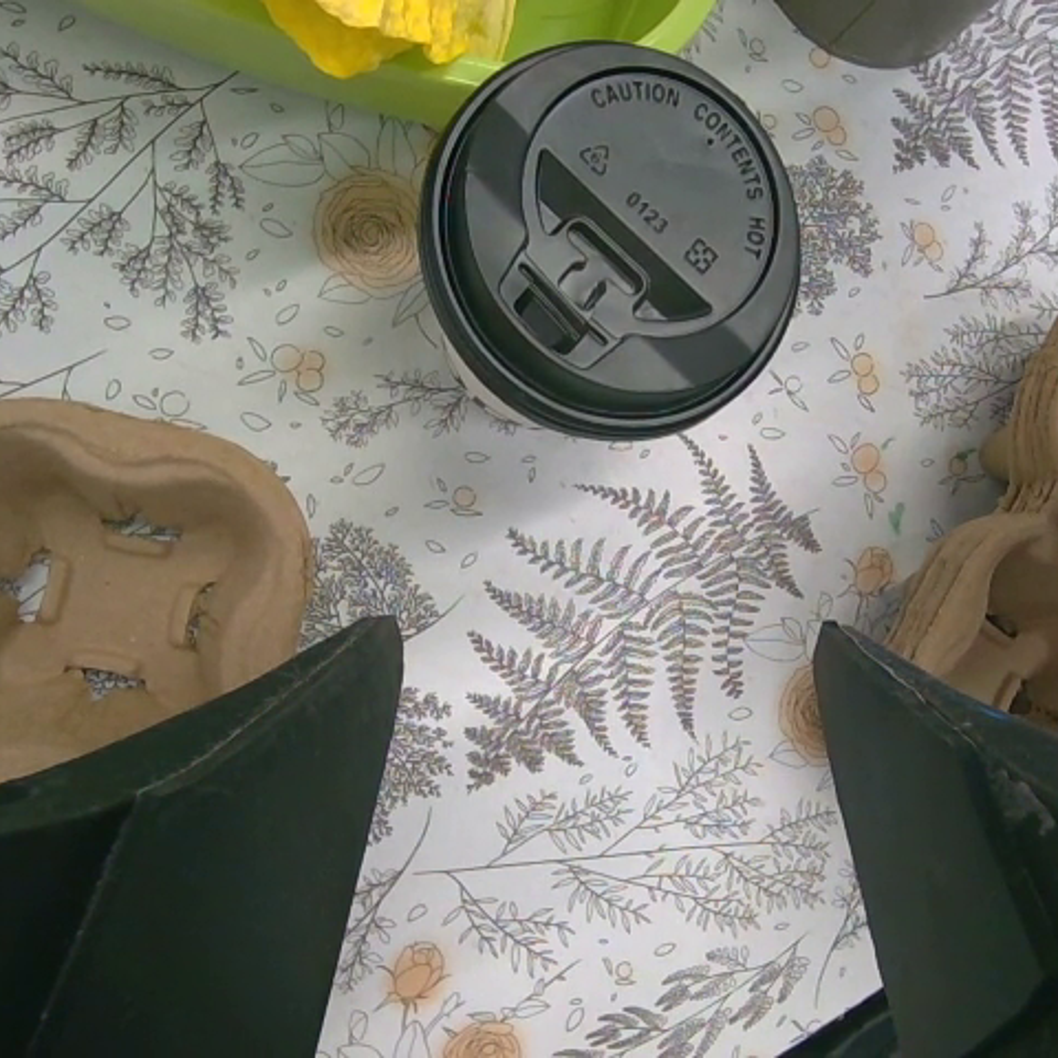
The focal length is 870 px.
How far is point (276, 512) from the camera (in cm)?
23.1
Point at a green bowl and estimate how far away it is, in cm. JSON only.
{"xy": [232, 34], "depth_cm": 21.7}
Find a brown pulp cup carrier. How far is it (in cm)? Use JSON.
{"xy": [188, 611], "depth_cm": 26.3}
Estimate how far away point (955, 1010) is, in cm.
9.0
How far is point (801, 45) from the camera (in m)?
0.330
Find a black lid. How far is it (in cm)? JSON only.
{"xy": [611, 230], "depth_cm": 18.7}
